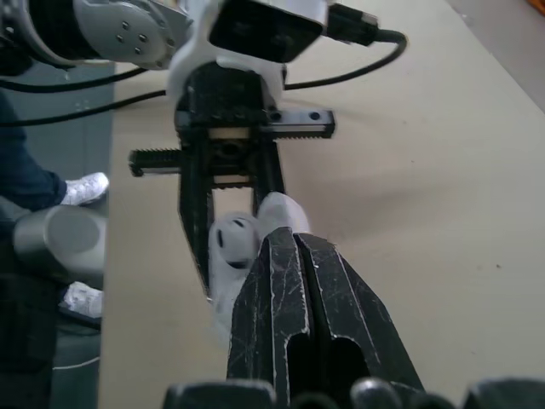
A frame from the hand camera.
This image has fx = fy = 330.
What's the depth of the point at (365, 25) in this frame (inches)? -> Its depth is about 6.7 inches.
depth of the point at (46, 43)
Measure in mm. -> The camera is 233 millimeters from the point at (46, 43).
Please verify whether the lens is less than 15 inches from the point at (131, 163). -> yep
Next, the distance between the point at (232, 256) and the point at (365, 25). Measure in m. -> About 0.137 meters apart.
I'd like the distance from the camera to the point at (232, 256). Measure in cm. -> It's 11.6 centimeters away.
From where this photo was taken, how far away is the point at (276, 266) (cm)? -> The camera is 7.2 centimeters from the point at (276, 266).
